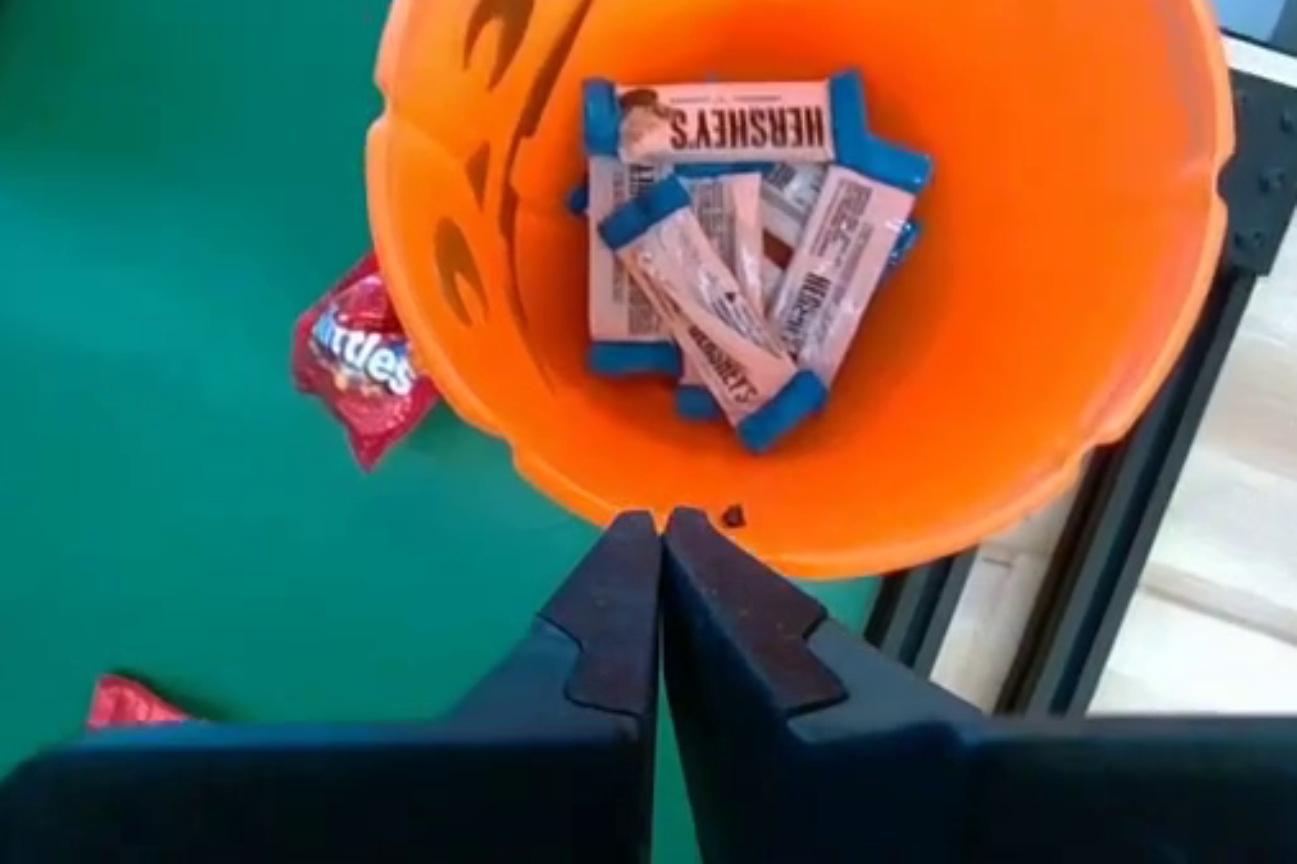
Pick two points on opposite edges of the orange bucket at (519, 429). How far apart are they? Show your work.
Real span ~ 17.1 cm
Opposite edges: (380, 260), (1216, 260)
Span in the image = 1216 - 380 = 836 px
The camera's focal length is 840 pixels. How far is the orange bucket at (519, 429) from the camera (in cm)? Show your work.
Depth = focal length * real span / span in the image = 840 * 17.1 / 836 = 17.2 cm
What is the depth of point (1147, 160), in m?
0.181
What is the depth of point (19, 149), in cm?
32.4
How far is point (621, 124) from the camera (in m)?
0.277
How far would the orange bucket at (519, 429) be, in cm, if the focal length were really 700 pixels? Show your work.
Depth = focal length * real span / span in the image = 700 * 17.1 / 836 = 14.3 cm
